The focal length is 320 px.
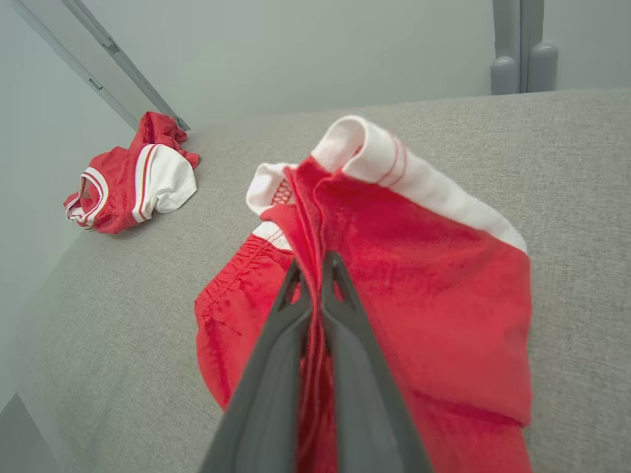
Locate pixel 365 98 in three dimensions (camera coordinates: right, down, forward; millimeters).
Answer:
(107, -298, 701)

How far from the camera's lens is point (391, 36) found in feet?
1.877

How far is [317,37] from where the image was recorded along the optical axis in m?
0.631

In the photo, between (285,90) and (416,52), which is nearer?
(416,52)

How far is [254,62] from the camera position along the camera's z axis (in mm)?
748

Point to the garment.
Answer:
[411, 263]

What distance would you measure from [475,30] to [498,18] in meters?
0.035

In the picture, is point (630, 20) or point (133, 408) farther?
point (630, 20)

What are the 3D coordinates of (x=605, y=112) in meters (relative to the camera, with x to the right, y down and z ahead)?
(0.220, -0.094, 0.243)

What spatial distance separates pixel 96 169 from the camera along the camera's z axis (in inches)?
17.30

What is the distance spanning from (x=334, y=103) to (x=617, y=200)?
63.3 centimetres

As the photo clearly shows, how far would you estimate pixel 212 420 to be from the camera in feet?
0.732

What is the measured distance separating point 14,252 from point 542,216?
1.085m

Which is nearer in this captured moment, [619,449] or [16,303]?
[619,449]

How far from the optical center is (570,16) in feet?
1.492

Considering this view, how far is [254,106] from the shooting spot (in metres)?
0.872

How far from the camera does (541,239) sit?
19.9 cm

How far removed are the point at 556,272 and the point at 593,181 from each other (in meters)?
0.075
